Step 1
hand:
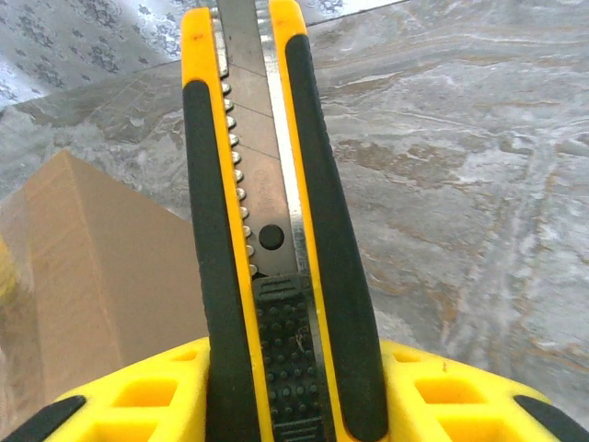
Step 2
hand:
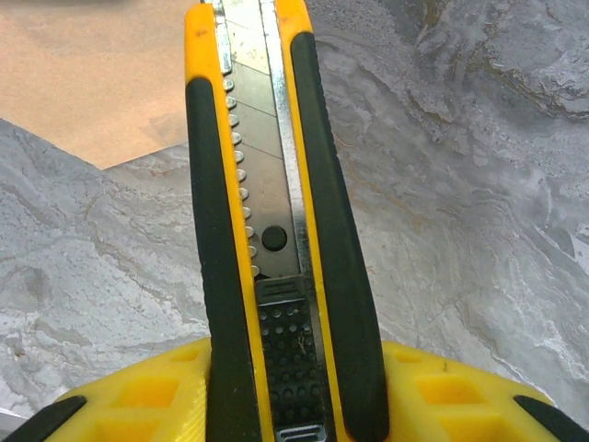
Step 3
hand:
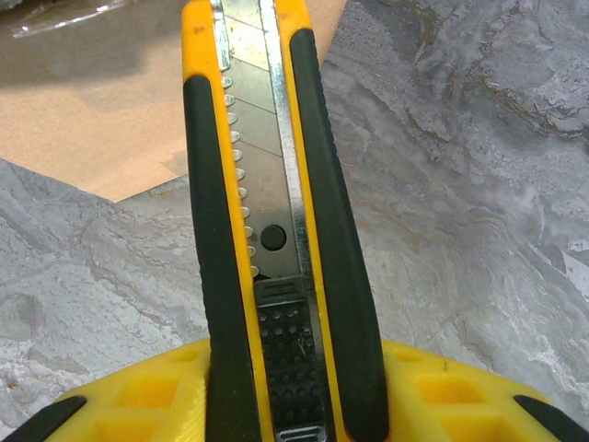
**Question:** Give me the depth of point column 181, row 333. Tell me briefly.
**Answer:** Looks like 9.0 in.

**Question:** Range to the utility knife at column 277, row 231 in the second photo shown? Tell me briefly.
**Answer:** Roughly 3.0 in from the viewpoint.

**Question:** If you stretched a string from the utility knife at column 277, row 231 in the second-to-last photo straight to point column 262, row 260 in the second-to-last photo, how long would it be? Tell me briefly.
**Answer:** About 0.3 in apart.

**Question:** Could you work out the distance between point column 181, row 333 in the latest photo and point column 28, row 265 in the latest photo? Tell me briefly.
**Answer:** Close to 4.1 in.

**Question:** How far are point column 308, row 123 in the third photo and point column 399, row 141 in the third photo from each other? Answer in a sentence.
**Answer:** I get 8.0 in.

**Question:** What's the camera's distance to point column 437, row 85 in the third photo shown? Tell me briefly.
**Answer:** About 10.7 in.

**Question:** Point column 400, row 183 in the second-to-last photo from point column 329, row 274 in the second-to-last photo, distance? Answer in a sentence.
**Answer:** It's about 7.9 in.

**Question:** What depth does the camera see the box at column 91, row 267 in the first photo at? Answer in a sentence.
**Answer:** The box at column 91, row 267 in the first photo sits about 6.9 in away.

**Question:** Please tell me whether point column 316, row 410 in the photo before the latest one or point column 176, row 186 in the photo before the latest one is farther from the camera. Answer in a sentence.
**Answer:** The farther one is point column 176, row 186 in the photo before the latest one.

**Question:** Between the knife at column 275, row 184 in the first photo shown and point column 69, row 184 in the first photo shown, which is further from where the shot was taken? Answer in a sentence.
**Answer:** Point column 69, row 184 in the first photo shown is the more distant one.

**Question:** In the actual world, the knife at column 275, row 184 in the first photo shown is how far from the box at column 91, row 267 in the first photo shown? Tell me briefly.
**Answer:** approx 5.5 in

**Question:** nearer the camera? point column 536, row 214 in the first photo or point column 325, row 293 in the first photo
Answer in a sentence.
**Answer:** That's point column 325, row 293 in the first photo.

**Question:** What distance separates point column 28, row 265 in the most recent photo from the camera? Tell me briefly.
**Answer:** Maybe 8.7 in.

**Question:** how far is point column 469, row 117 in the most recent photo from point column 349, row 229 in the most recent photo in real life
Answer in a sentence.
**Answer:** My estimate is 9.7 in.

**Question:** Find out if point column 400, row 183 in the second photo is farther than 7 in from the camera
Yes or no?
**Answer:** yes

